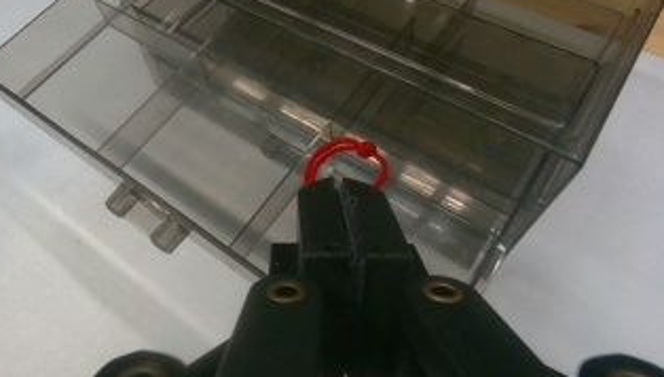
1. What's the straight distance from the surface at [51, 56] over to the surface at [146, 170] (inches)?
3.3 inches.
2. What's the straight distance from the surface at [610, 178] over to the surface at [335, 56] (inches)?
7.1 inches.
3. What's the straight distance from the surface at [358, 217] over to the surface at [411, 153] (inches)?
4.3 inches.
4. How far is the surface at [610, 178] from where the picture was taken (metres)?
0.266 metres.
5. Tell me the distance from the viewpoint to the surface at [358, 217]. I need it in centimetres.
9.5 centimetres.
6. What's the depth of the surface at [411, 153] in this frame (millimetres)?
198 millimetres.
